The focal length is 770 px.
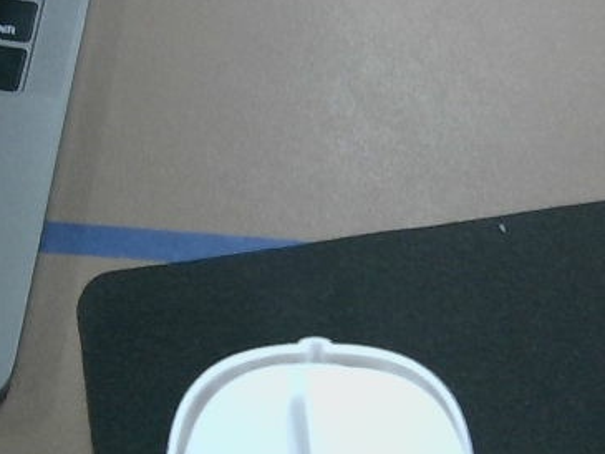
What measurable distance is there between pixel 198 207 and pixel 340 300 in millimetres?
51

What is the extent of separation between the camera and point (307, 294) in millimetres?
225

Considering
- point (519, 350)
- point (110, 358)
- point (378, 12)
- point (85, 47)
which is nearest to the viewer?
point (110, 358)

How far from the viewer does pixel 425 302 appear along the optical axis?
23.0 centimetres

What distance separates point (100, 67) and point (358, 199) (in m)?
0.094

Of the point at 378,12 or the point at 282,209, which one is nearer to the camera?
the point at 282,209

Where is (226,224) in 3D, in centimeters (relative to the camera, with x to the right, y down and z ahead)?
(-2.3, -0.1, 23.1)

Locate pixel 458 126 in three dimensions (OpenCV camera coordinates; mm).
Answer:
(52, -33, 260)

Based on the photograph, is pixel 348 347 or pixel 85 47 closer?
pixel 348 347

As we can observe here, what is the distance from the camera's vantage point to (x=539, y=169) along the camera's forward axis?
0.846ft

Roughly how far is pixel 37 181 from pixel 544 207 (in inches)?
6.22

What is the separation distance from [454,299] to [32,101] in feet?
0.462

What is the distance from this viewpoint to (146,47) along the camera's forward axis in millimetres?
253

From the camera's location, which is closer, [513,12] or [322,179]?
[322,179]

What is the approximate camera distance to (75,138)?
23.5cm

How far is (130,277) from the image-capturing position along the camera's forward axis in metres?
0.218

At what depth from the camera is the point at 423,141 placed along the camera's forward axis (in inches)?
10.04

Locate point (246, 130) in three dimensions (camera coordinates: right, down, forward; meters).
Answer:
(-0.018, -0.031, 0.246)

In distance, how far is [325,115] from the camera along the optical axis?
0.253 metres

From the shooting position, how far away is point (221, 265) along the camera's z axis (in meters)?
0.224

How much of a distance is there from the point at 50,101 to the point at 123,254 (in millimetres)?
53

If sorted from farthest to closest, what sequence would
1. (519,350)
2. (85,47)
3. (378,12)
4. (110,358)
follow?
(378,12) → (85,47) → (519,350) → (110,358)
